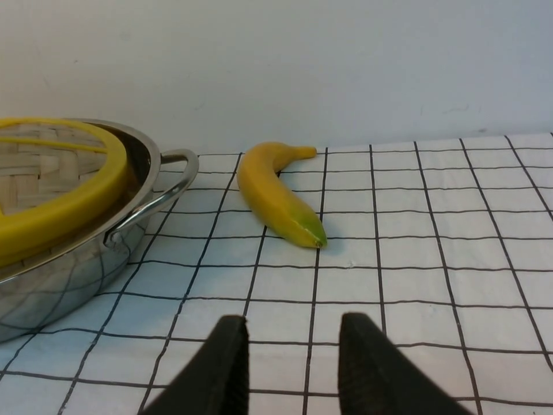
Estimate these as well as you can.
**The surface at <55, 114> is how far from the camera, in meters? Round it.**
Its depth is about 0.57 meters.

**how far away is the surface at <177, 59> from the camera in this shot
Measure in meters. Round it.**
Estimated at 0.52 meters.

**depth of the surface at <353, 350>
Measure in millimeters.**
99 millimeters.

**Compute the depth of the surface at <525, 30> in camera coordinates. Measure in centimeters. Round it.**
49 centimeters, roughly.

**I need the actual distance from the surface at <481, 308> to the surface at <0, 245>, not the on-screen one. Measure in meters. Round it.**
Approximately 0.29 meters.

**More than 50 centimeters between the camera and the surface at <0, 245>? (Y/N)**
N

